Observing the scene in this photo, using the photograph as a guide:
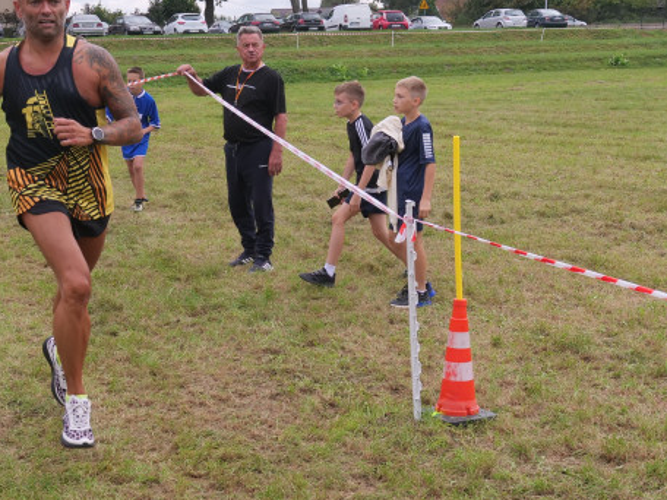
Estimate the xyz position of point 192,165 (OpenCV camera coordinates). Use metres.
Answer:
(-2.13, -1.27, 15.16)

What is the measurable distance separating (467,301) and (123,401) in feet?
9.94

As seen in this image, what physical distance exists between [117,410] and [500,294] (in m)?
3.42

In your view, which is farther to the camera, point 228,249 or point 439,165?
point 439,165

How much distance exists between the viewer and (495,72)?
38.5m

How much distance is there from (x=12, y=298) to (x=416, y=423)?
394cm

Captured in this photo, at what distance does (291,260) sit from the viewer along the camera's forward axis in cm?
918

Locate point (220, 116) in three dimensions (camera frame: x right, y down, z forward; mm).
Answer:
(-2589, -3060, 22951)

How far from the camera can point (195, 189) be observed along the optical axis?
13114 millimetres

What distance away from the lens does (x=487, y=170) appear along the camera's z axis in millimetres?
13987

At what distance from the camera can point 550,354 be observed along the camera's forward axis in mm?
6487

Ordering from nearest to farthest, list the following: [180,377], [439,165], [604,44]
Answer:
[180,377] < [439,165] < [604,44]

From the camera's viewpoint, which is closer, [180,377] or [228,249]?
[180,377]

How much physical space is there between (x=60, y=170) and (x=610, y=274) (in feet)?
16.4

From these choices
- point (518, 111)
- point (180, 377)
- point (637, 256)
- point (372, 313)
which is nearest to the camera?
point (180, 377)

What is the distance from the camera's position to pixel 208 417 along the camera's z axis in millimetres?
5524

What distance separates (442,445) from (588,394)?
3.79ft

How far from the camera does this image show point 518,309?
24.6 ft

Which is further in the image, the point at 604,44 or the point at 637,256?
the point at 604,44

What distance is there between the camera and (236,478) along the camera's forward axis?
15.5 ft

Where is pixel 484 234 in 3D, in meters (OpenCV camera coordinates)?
(1.50, -0.15, 10.03)

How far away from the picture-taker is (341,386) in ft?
19.5

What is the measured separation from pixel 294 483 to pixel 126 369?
80.4 inches
